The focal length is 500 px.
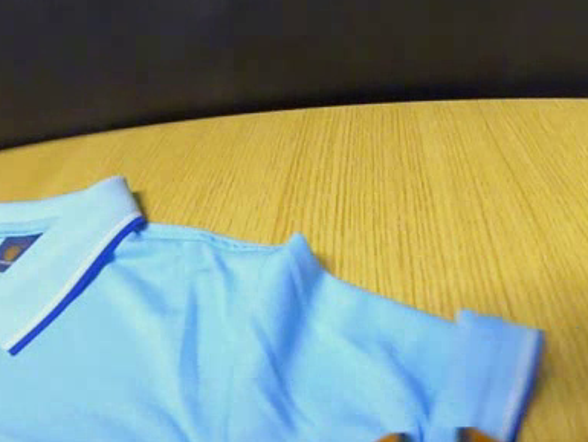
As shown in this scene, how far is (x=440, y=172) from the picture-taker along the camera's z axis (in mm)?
252

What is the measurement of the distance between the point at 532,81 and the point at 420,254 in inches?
8.41

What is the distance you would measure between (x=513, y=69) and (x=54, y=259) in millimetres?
330

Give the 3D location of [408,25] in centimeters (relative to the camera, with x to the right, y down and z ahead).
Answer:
(6.9, -14.8, 29.5)

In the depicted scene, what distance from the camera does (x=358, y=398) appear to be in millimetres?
156

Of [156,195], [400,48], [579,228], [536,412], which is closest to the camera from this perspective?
[536,412]

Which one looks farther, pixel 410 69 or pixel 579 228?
pixel 410 69

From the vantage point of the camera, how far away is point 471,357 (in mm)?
154

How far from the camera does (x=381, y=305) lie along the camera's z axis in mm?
185

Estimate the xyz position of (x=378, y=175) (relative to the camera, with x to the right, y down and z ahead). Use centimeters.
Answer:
(4.5, -2.8, 25.8)

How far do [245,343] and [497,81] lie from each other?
27.4cm

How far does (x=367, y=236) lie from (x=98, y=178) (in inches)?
7.47

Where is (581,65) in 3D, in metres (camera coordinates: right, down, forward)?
(0.209, -0.138, 0.305)

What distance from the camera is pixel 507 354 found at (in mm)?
150

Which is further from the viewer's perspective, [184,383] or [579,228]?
[579,228]

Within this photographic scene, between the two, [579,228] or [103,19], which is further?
[103,19]

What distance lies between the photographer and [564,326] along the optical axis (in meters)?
0.16

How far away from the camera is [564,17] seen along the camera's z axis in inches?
10.93

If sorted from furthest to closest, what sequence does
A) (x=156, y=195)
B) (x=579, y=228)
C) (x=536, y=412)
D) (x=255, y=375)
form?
(x=156, y=195)
(x=579, y=228)
(x=255, y=375)
(x=536, y=412)

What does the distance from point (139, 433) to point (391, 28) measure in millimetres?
295

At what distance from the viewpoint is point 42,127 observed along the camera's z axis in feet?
1.19

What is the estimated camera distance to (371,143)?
0.935 feet

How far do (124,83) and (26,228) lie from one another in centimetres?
13.8
